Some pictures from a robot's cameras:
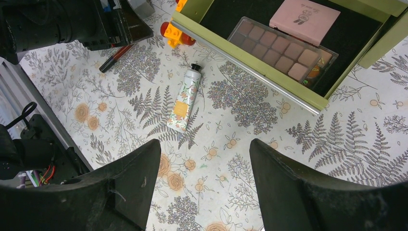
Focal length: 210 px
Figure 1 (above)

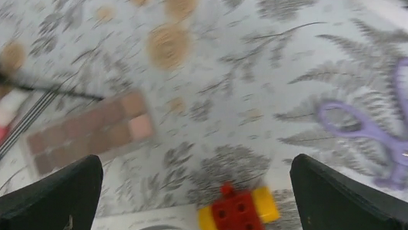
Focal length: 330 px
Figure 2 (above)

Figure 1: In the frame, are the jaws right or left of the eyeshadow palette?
left
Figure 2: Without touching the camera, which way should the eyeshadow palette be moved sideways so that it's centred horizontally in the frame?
right
